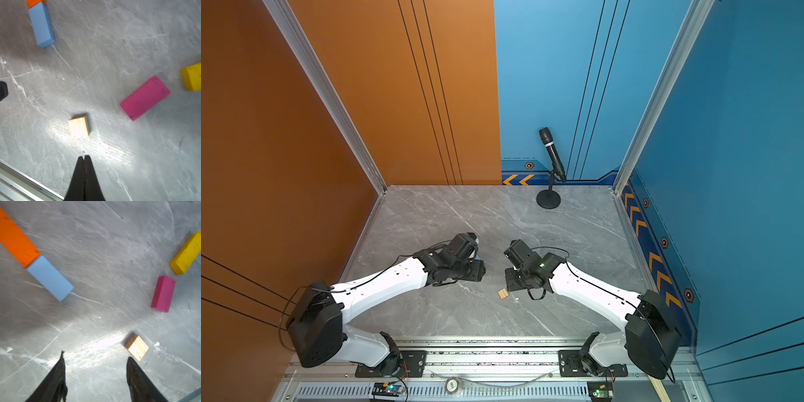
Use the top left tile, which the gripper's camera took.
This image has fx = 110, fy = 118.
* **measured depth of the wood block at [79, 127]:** 0.183 meters.
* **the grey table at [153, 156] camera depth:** 0.168 meters.
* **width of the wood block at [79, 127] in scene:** 0.031 meters.
